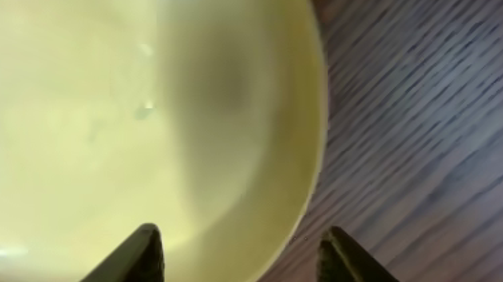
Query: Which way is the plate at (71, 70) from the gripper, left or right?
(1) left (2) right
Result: (1)
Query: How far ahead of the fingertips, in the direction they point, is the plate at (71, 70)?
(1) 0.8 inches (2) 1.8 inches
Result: (2)
